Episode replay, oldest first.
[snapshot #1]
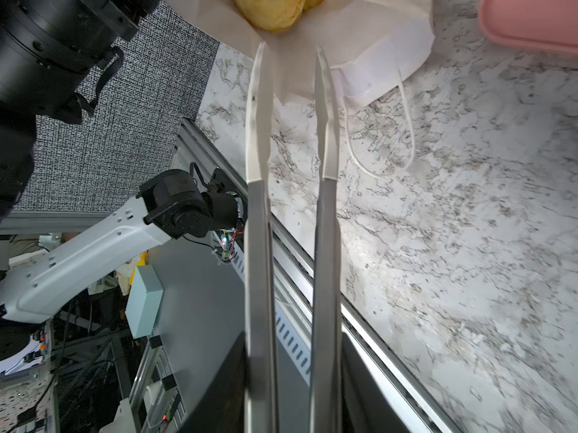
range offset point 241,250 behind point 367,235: 15.8 cm.
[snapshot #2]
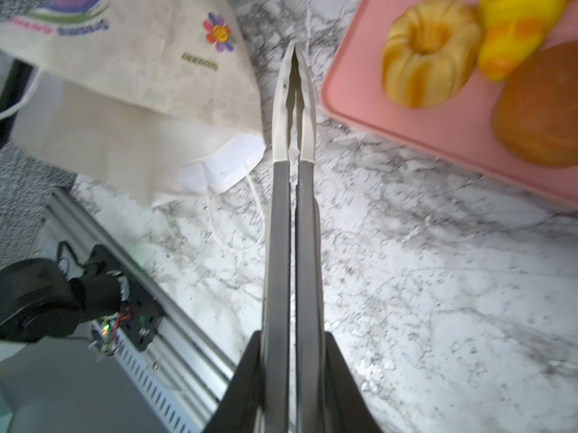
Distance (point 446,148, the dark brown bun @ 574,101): 8.7 cm.
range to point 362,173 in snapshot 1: 29.3 cm.
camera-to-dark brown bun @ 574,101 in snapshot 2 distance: 16.8 cm.
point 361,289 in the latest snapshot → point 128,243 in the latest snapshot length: 39.1 cm.
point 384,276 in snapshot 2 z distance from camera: 25.6 cm.
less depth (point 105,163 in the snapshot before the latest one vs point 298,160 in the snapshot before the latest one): Point 298,160 in the snapshot before the latest one.
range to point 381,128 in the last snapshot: 26.9 cm.
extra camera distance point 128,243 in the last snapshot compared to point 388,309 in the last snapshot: 17.4 cm.
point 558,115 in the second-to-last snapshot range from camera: 18.3 cm.
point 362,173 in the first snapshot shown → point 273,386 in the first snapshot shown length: 25.8 cm.
